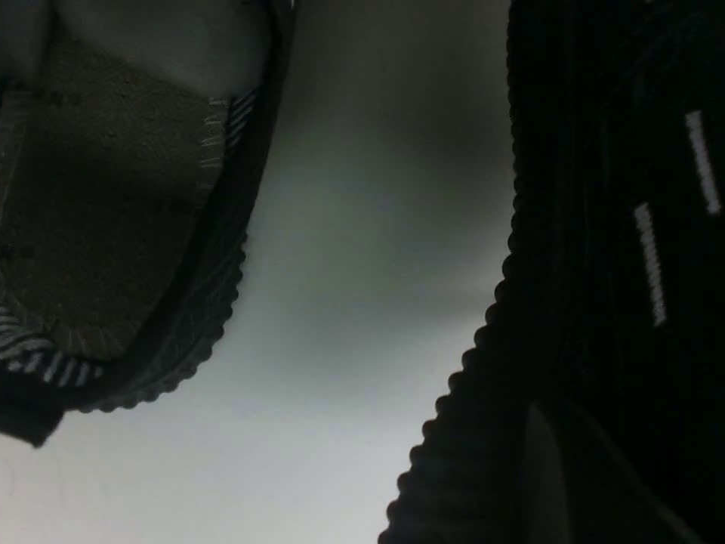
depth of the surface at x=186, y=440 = 23.3 centimetres
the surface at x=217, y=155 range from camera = 20.1 centimetres
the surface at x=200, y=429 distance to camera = 23.4 centimetres
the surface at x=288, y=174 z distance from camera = 23.9 centimetres
